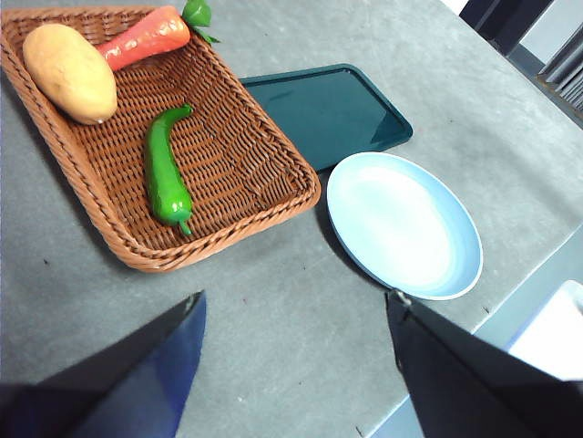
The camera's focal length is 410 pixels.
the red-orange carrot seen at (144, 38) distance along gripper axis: 350 millimeters
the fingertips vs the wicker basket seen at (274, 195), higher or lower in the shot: lower
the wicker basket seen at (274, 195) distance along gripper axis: 288 millimeters
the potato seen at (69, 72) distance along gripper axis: 261 millimeters
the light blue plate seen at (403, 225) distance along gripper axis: 356 millimeters
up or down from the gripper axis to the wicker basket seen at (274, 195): down
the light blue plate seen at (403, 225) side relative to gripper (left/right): right
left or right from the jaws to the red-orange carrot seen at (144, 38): left
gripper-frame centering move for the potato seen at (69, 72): left: 191 millimeters / up: 64 millimeters
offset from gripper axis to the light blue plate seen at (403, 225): right: 124 millimeters / down: 109 millimeters
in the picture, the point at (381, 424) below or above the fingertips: below
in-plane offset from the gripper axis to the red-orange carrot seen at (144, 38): left: 156 millimeters / up: 95 millimeters
